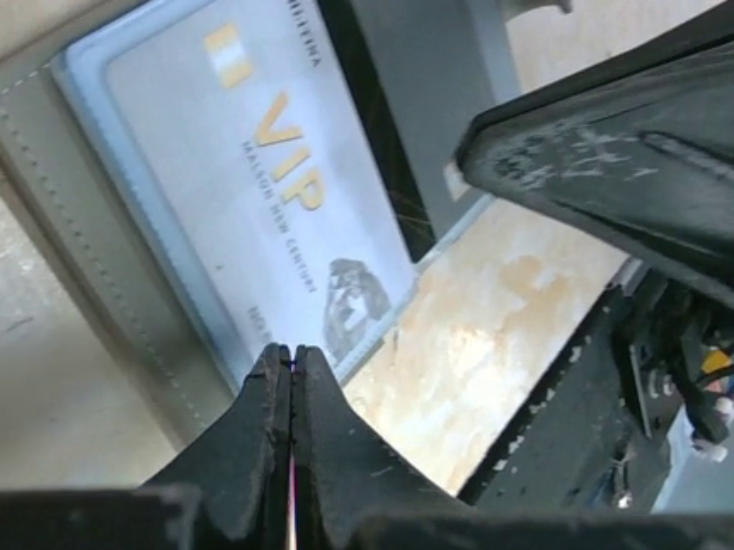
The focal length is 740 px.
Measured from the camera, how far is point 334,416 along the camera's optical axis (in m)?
0.10

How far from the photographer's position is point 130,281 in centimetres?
13.6

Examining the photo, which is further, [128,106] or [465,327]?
[465,327]

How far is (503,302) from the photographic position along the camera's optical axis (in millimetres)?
257

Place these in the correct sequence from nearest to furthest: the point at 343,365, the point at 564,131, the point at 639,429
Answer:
the point at 564,131 → the point at 343,365 → the point at 639,429

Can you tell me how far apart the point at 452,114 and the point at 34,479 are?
0.14 metres

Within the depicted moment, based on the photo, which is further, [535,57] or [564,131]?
[535,57]

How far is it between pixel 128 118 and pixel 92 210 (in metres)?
0.02

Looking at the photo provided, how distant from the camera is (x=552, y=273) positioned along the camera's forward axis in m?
0.28

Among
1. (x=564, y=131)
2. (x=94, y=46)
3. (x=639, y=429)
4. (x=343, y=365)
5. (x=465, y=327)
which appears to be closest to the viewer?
(x=94, y=46)

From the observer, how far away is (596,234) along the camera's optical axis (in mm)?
165

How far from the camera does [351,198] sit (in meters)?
0.17

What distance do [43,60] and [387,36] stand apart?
0.285ft

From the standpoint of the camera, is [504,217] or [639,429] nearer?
[504,217]

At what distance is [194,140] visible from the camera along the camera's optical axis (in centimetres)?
13.8

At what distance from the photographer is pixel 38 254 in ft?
0.42

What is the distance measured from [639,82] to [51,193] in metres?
0.11

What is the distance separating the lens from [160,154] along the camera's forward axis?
13.2 cm

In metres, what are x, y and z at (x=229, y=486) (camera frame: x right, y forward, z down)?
(-0.015, 0.078, 0.023)

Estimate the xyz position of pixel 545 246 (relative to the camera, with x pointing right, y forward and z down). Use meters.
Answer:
(0.065, 0.278, -0.011)

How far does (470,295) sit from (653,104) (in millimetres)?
102

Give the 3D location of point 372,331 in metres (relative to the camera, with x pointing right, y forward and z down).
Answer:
(0.001, 0.184, 0.014)

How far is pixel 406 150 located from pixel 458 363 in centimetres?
7.9
